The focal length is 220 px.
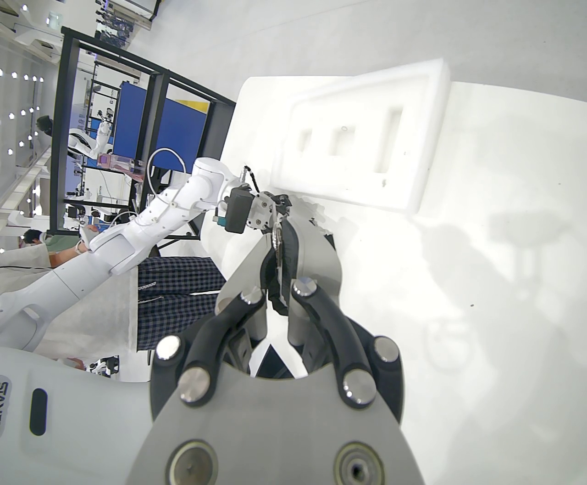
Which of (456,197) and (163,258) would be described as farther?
(163,258)

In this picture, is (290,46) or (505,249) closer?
(505,249)

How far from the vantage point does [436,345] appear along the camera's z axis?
0.295m

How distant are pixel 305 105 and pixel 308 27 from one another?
1.229 meters

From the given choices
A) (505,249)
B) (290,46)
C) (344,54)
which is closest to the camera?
(505,249)

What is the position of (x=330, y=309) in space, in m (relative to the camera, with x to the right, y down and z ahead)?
(0.016, 0.026, 0.079)

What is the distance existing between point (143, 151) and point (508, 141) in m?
1.393

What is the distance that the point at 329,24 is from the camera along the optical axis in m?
1.123

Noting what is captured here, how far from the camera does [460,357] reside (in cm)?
27.4

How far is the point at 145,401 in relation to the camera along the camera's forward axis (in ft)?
1.343

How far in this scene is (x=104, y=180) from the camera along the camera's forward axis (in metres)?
3.770

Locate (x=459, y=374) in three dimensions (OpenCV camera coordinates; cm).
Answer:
(23.2, 18.3, 27.2)

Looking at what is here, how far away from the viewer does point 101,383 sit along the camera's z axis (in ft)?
1.249

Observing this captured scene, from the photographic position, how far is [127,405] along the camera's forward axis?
38.0 cm

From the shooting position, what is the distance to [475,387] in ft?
0.844

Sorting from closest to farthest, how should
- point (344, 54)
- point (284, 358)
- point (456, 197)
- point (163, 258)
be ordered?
point (456, 197) → point (284, 358) → point (163, 258) → point (344, 54)

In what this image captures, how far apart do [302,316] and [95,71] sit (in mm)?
4839

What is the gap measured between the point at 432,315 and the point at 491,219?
15.0 cm

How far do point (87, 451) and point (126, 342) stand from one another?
1.710 feet

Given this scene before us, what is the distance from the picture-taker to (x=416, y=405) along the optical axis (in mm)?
305

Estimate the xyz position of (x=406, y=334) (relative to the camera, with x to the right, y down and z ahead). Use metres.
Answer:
(0.184, 0.150, 0.325)

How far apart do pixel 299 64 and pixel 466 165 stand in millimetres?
1359
